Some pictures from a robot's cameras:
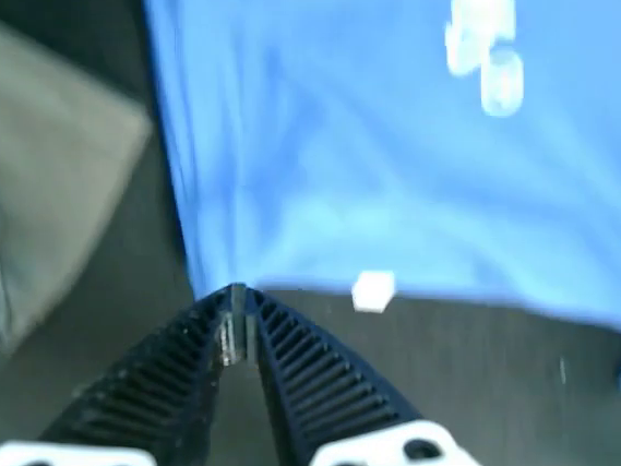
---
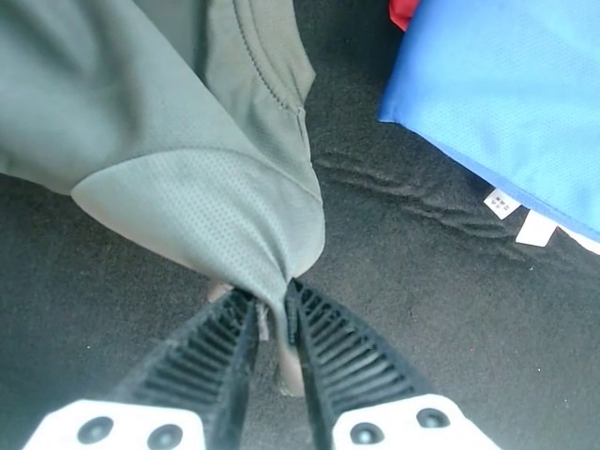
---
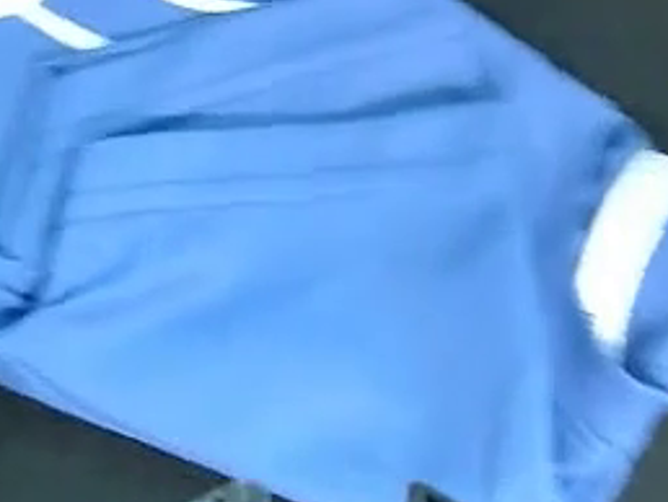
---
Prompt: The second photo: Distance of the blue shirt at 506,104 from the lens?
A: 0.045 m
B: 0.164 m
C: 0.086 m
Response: B

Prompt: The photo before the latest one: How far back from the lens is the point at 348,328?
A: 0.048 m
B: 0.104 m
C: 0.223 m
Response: B

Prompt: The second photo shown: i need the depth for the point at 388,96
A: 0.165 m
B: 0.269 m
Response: A

